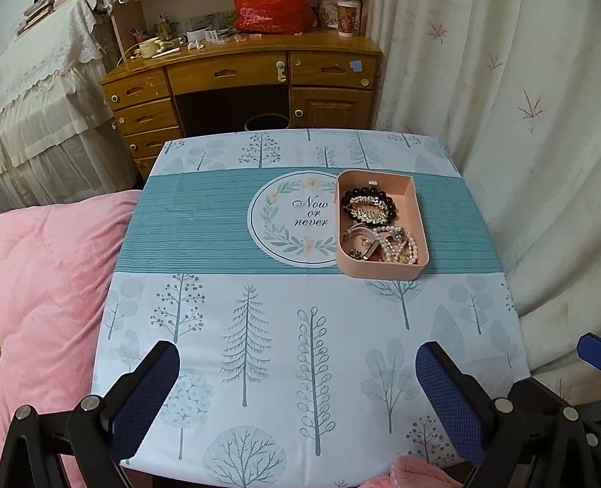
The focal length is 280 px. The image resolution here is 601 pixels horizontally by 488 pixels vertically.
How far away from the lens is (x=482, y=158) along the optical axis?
44.8 centimetres

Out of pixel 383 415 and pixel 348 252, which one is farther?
pixel 348 252

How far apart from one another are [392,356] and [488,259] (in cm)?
25.4

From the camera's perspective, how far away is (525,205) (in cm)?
35.4

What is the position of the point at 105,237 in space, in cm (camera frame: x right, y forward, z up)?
(-49.7, 59.5, 2.6)

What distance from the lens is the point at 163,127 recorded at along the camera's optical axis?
3.635 feet

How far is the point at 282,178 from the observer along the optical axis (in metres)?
0.51

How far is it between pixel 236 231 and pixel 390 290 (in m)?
0.25

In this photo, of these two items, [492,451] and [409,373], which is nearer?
[492,451]

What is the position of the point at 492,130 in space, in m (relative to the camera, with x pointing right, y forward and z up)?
(0.352, 0.399, 0.217)

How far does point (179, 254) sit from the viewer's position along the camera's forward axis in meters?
0.41

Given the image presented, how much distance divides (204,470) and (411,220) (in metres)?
0.47

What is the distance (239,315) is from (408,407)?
25.2 centimetres

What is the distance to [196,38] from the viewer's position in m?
0.95

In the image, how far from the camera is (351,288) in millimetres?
382

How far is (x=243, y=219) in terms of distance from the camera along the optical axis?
17.83 inches

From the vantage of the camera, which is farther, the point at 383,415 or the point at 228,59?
the point at 228,59
